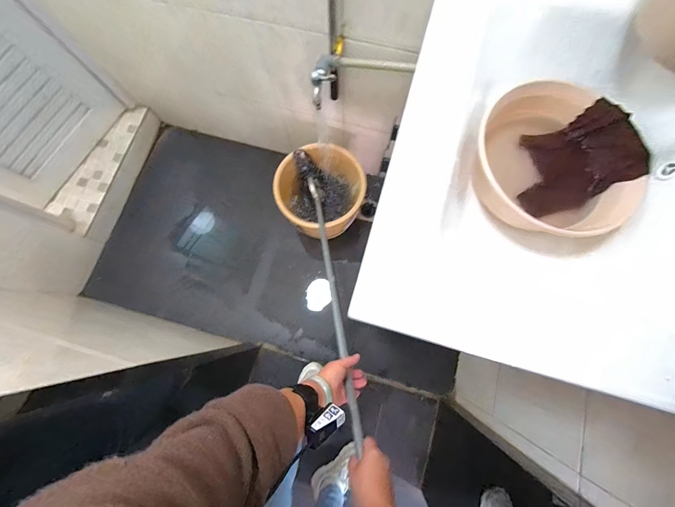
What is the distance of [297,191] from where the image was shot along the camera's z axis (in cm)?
120.9

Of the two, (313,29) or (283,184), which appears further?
(283,184)

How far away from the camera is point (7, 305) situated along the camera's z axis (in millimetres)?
875

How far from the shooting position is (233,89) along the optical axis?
4.014 feet

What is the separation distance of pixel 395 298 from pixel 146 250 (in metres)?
1.419

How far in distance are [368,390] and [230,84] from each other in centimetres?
137.0

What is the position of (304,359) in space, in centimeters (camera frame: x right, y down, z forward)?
(-13.8, 44.3, 122.3)

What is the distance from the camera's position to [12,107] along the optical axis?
3.549 ft

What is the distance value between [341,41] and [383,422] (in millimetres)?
1274

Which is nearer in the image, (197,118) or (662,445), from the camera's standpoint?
(662,445)

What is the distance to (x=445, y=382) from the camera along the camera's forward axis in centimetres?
117.1

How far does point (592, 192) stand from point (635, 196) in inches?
2.04

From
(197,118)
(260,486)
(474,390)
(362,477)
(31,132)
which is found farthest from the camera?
(197,118)

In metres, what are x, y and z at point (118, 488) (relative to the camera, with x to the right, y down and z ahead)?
(-0.153, 0.164, 0.204)

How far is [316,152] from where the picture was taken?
1.078 metres

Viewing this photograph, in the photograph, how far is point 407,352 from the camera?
119.9 cm

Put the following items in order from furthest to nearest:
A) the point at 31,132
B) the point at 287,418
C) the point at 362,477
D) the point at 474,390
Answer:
the point at 31,132, the point at 474,390, the point at 362,477, the point at 287,418

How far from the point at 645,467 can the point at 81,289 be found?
5.831ft

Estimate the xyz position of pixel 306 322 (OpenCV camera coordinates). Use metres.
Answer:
(-0.133, 0.295, 1.255)

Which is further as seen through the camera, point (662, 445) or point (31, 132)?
point (31, 132)

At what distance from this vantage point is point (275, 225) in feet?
6.051

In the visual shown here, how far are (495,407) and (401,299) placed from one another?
0.749 meters

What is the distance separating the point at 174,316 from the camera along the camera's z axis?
4.259 ft
